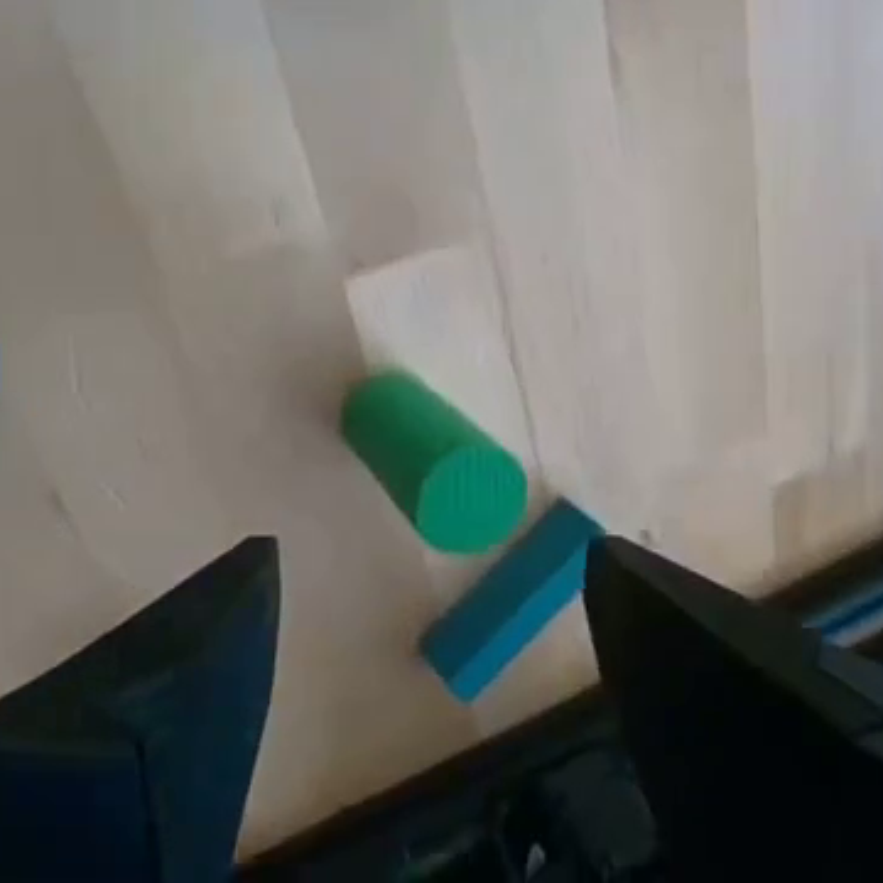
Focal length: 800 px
Given the fingertips' 17 centimetres straight-line range, does the green cylinder lie out of range?
Nope
Looking from the short blue block at column 513, row 597 in the image, is the green cylinder up or down?
Up
Should the gripper move to the right or to the left in order to line up with the short blue block at column 513, row 597?
Right
